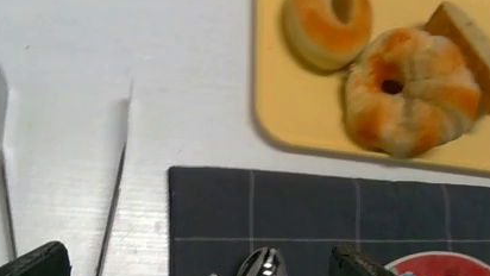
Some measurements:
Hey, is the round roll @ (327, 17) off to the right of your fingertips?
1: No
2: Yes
2
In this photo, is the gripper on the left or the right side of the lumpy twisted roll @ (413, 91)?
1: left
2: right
1
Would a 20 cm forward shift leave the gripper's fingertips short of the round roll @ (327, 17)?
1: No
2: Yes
2
